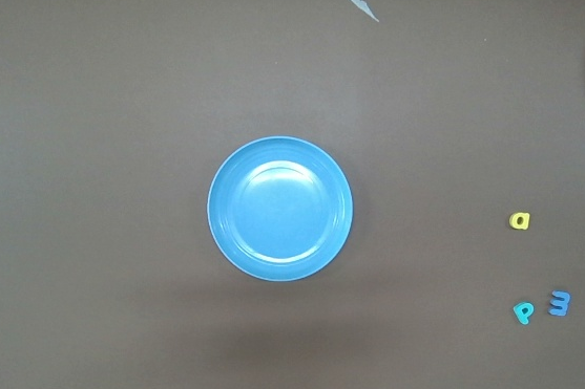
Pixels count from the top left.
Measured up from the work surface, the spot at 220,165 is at 0.0 centimeters.
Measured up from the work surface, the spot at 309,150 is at 1.9 centimeters.
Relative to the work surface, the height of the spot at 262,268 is 1.7 centimeters.
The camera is 57.9 centimeters above the work surface.
